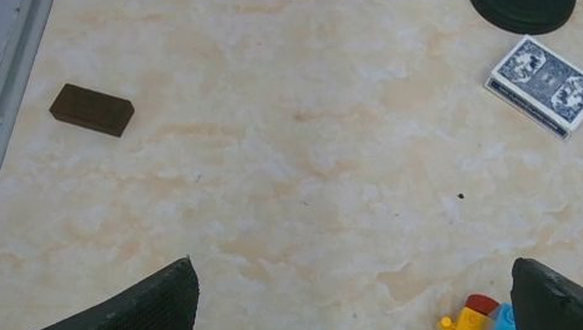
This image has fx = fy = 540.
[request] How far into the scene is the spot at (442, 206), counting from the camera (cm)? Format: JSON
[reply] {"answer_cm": 43.0}
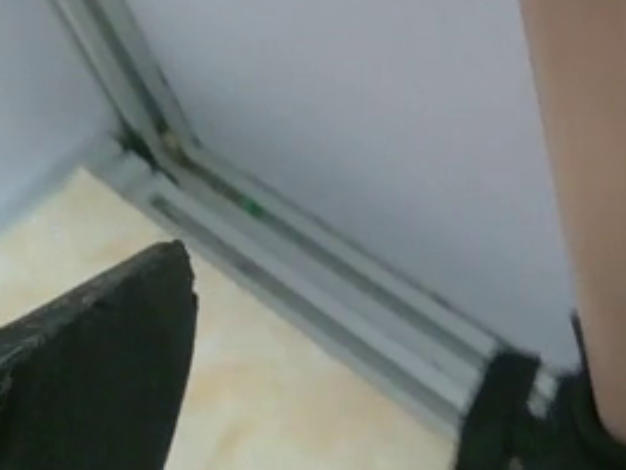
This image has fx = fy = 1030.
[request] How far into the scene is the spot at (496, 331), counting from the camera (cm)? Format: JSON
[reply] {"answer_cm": 51.6}
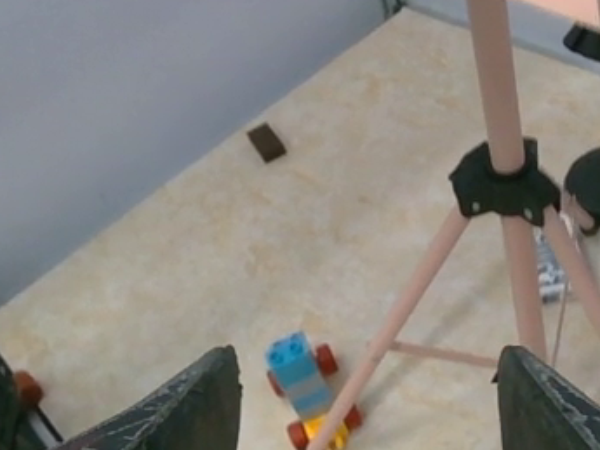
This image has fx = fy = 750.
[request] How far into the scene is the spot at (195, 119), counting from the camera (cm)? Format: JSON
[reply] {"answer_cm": 102.9}
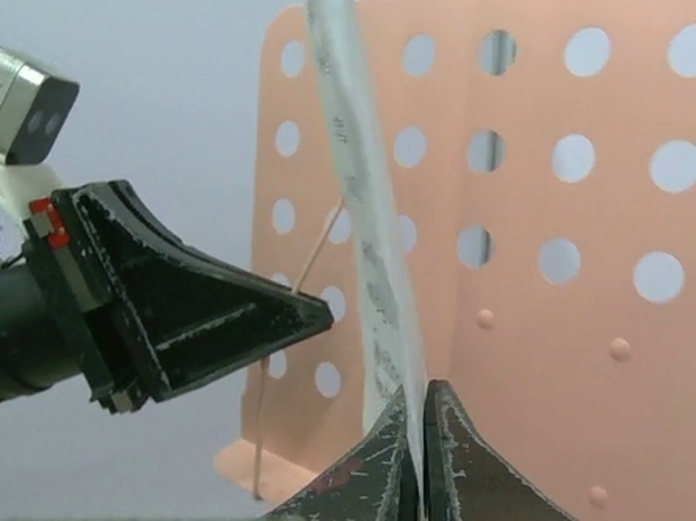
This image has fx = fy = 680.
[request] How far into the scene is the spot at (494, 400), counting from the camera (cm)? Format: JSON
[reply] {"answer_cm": 29.7}
